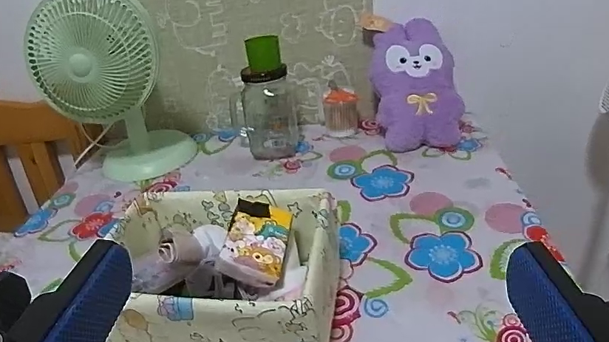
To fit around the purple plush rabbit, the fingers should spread 4.8 inches.
